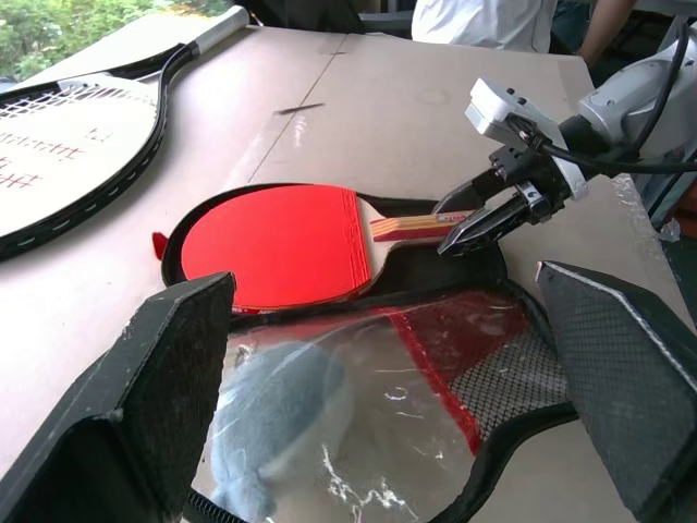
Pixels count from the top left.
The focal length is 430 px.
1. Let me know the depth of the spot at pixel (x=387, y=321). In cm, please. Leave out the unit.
28.1
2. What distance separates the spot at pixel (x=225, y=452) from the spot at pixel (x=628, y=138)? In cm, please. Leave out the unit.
30.3
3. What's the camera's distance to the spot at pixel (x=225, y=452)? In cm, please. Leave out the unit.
19.7
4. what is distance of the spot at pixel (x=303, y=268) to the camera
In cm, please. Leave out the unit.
31.9
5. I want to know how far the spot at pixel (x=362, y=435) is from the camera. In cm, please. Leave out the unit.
24.1
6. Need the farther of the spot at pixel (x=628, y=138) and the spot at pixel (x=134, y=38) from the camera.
spot at pixel (x=134, y=38)
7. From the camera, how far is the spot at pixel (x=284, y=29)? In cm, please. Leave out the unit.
69.6
